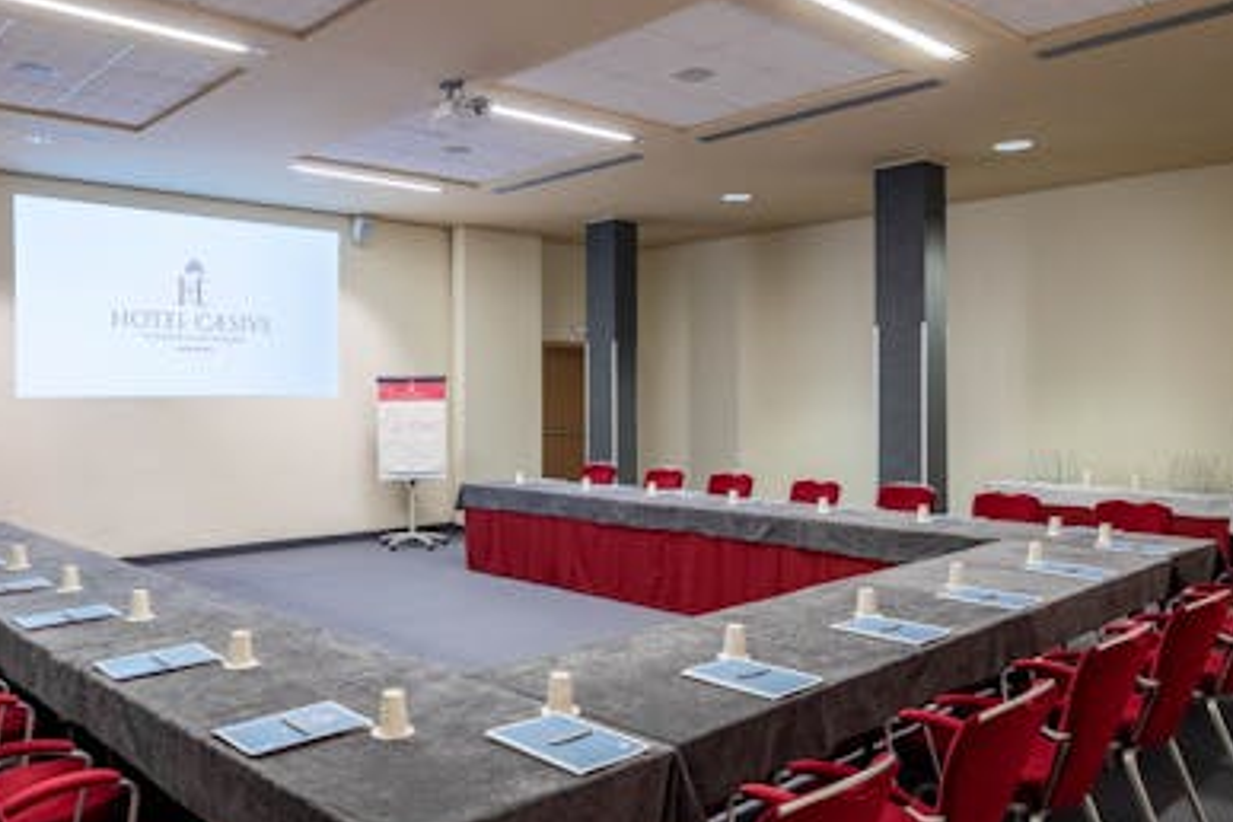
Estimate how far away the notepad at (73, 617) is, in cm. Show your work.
Endpoints: (14, 624), (117, 608)
True size ≈ 34.2 cm
Apparent size = sqrt((117 - 14)^2 + (624 - 608)^2) = 104 px
Focal length ≈ 1080 px
Distance from the camera = focal length * true size / apparent size = 1080 * 34.2 / 104 = 355.2 cm
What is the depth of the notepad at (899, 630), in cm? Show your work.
Endpoints: (842, 621), (944, 639)
True size ≈ 31.9 cm
Apparent size = sqrt((944 - 842)^2 + (639 - 621)^2) = 104 px
Distance from the camera = focal length * true size / apparent size = 1080 * 31.9 / 104 = 331.3 cm
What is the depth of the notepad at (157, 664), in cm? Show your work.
Endpoints: (97, 673), (214, 650)
True size ≈ 32.3 cm
Apparent size = sqrt((214 - 97)^2 + (673 - 650)^2) = 119 px
Distance from the camera = focal length * true size / apparent size = 1080 * 32.3 / 119 = 293.1 cm
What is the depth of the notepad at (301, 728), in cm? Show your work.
Endpoints: (225, 745), (360, 713)
True size ≈ 30.4 cm
Apparent size = sqrt((360 - 225)^2 + (745 - 713)^2) = 139 px
Distance from the camera = focal length * true size / apparent size = 1080 * 30.4 / 139 = 236.2 cm
